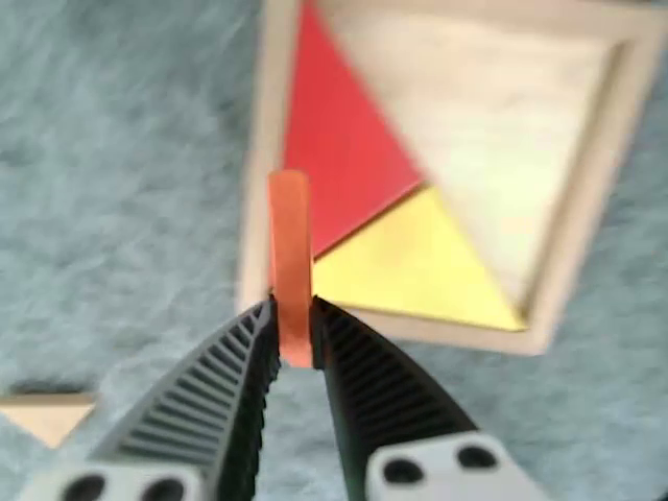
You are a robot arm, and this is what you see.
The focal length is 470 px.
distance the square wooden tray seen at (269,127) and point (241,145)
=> Approx. 17 millimetres
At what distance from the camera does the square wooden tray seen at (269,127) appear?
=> Approx. 145 millimetres
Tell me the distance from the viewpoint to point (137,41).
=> Approx. 144 millimetres
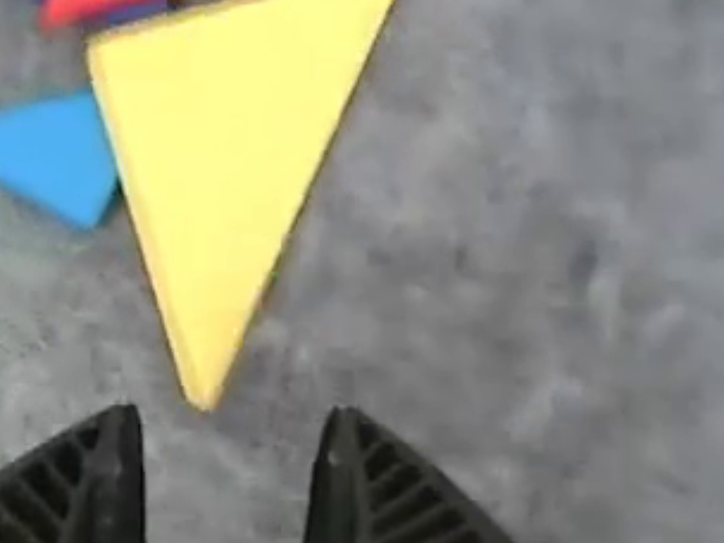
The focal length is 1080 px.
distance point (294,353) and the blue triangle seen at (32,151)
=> Approx. 64 millimetres
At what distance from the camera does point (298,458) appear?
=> Approx. 213 millimetres
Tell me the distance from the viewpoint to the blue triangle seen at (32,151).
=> Approx. 190 millimetres
